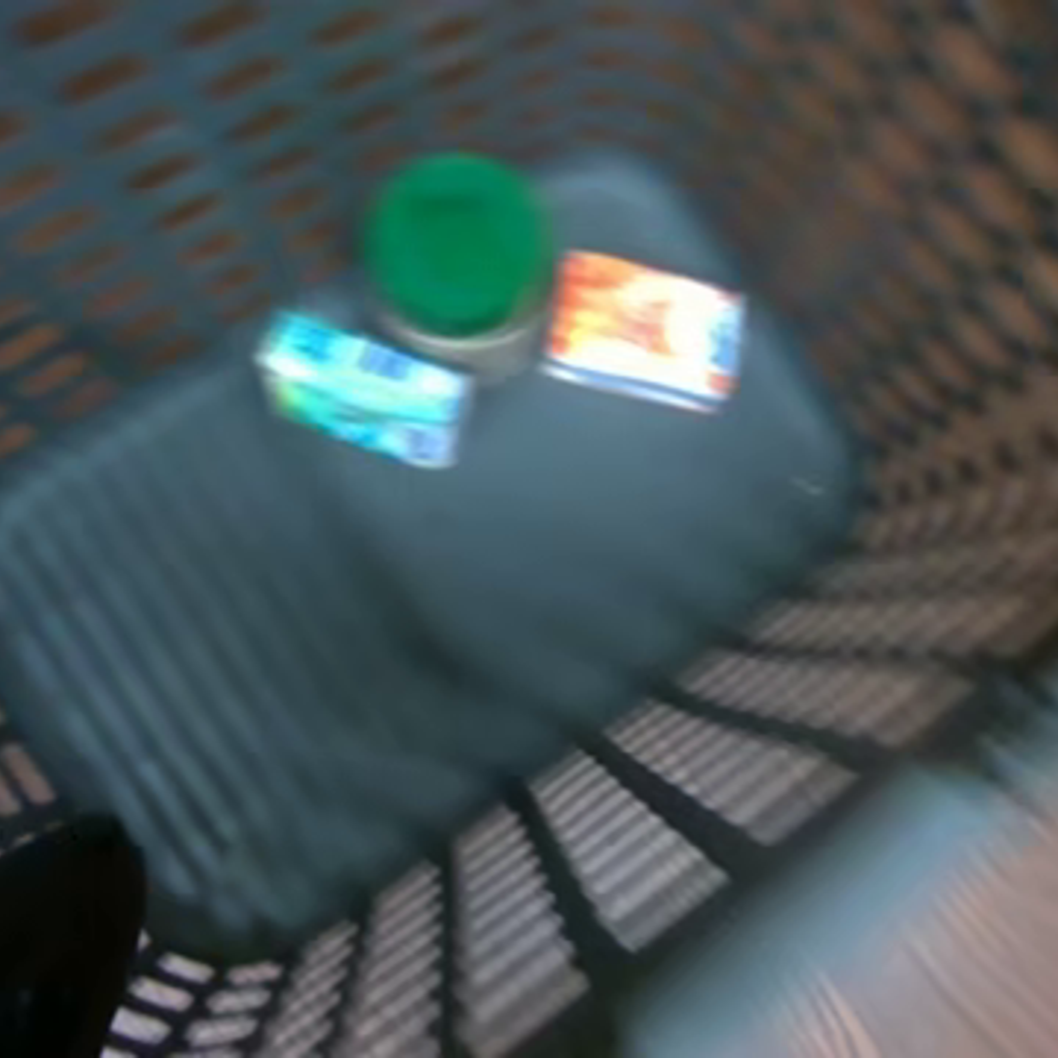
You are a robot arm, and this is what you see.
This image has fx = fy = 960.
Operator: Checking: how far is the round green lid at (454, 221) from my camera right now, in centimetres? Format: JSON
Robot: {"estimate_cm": 35.4}
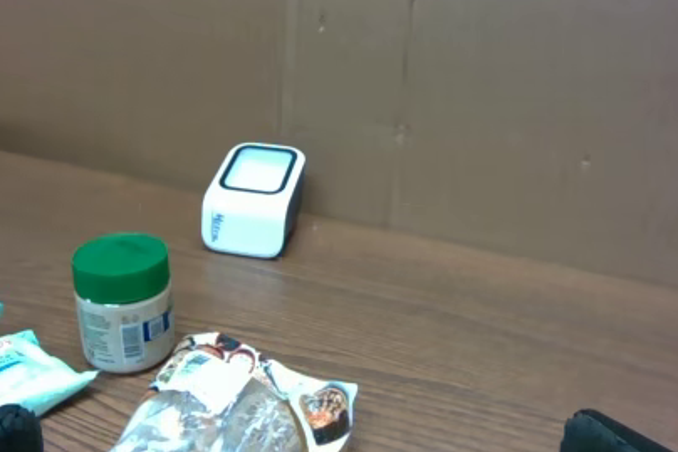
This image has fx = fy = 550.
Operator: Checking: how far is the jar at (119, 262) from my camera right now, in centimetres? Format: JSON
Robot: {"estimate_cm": 36.9}
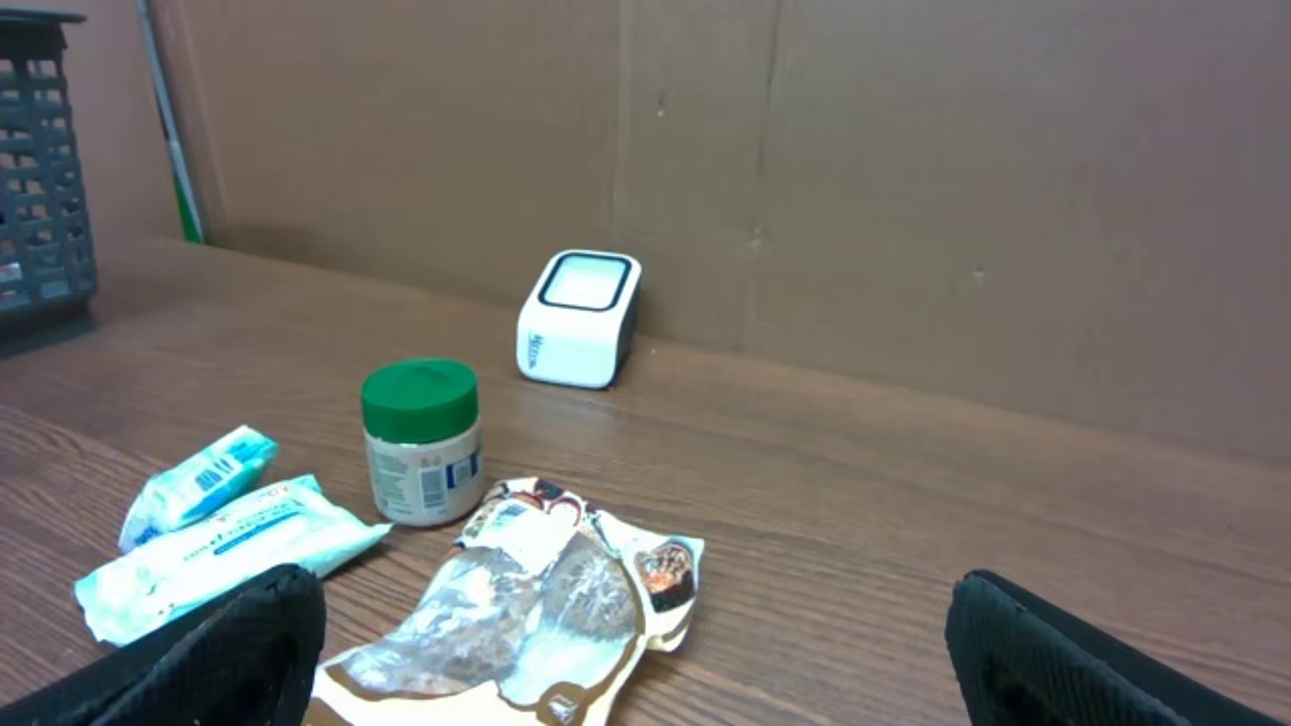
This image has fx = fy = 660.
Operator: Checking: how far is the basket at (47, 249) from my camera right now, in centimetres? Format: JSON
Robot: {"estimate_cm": 56.6}
